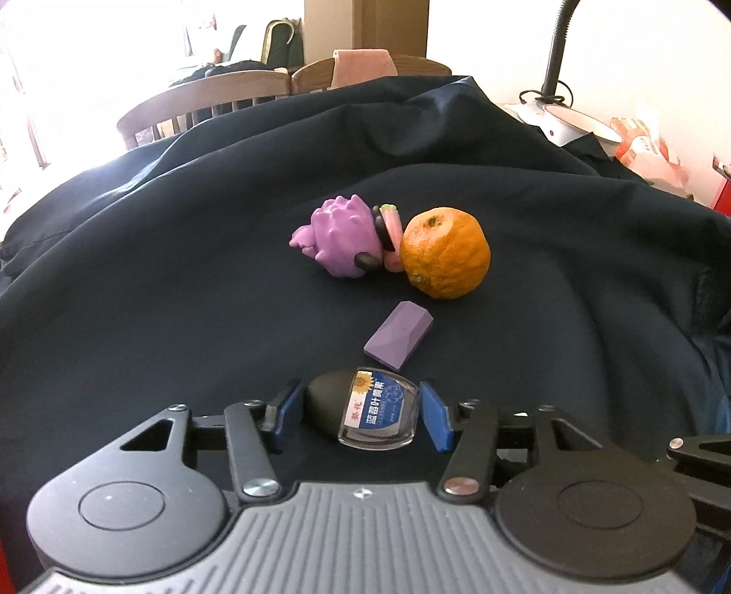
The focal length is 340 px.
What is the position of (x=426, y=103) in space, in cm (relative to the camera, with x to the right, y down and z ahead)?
(6.1, -18.7, 27.5)

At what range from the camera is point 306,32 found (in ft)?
4.607

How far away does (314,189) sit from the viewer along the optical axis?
25.9 centimetres

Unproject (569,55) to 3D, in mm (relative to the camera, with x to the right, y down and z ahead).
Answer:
(442, -529, 476)

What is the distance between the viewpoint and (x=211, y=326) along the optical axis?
0.624ft

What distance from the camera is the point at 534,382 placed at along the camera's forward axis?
0.165m

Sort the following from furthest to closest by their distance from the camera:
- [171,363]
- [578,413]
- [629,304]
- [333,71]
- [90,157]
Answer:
[90,157] → [333,71] → [629,304] → [171,363] → [578,413]

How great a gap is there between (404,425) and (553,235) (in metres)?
0.191

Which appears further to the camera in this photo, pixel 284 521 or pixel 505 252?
pixel 505 252

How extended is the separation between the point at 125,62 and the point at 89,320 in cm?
456.4

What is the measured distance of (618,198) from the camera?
211mm

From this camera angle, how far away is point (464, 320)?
193mm

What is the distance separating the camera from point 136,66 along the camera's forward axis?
8.725 feet

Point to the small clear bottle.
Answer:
[365,411]

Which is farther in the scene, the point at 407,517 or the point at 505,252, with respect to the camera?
the point at 505,252

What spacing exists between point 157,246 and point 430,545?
23.8 cm

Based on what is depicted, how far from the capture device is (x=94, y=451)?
13.4 cm

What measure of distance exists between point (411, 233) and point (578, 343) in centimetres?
12.0
